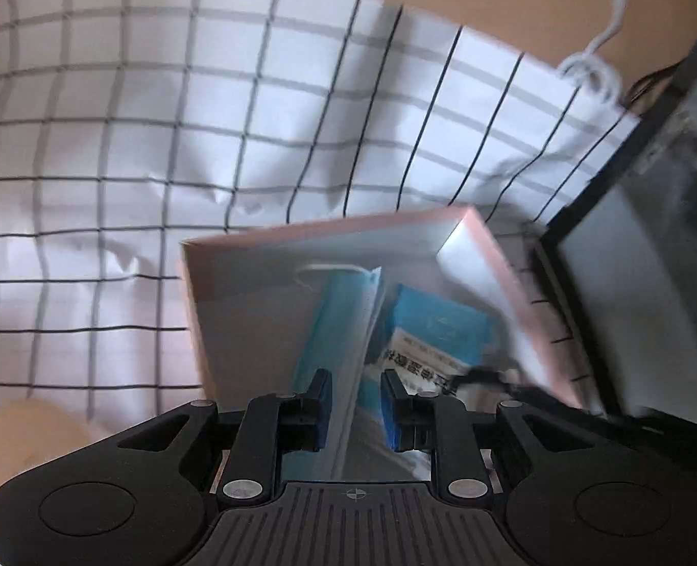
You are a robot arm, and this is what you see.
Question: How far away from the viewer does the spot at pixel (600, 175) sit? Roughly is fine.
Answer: Estimated at 10in.

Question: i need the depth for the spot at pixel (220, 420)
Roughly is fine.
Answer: It's about 3in away.

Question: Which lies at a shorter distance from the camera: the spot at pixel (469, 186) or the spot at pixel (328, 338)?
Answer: The spot at pixel (328, 338) is nearer.

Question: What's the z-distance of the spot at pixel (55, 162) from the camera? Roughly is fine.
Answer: The spot at pixel (55, 162) sits about 7in away.

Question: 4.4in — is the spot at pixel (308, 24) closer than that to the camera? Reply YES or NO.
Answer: NO

